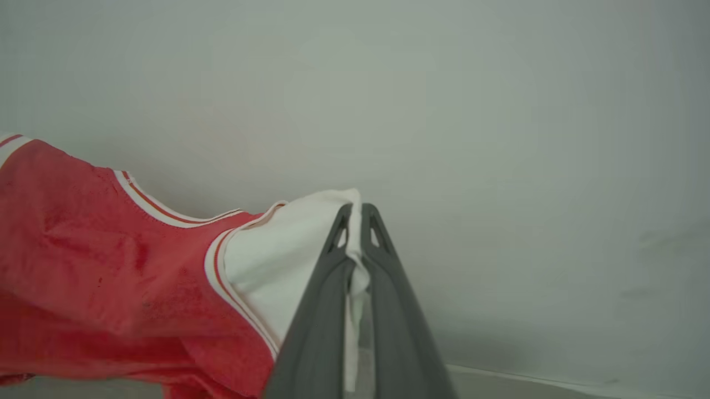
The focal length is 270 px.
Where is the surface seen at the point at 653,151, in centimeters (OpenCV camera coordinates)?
(28.0, -4.2, 23.9)

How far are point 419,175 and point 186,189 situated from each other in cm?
27.4

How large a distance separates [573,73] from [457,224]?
176mm

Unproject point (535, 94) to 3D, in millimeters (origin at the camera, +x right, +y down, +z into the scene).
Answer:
(153, -86, 224)

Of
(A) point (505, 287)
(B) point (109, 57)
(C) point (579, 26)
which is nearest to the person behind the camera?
(C) point (579, 26)

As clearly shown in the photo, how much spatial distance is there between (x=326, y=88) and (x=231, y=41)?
87mm

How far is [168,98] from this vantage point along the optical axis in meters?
0.26

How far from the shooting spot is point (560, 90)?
0.721ft

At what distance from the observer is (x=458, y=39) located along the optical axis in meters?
0.21

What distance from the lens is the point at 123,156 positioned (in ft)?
1.00

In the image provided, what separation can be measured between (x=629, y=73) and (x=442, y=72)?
0.15m

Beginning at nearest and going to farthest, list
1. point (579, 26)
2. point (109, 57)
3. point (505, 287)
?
1. point (579, 26)
2. point (109, 57)
3. point (505, 287)

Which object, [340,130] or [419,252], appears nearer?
[340,130]

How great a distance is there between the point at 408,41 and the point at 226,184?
243mm

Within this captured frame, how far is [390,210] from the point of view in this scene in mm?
314

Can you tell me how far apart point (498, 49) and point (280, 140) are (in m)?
0.21

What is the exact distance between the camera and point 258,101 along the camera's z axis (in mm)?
251

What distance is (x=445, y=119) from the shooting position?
245 millimetres

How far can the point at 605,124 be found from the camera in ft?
0.76

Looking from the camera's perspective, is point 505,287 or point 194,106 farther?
point 505,287

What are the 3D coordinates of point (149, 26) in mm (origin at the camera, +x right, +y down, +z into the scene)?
(-174, -144, 221)

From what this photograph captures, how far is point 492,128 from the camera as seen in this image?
0.24 metres

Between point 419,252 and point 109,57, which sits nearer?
point 109,57
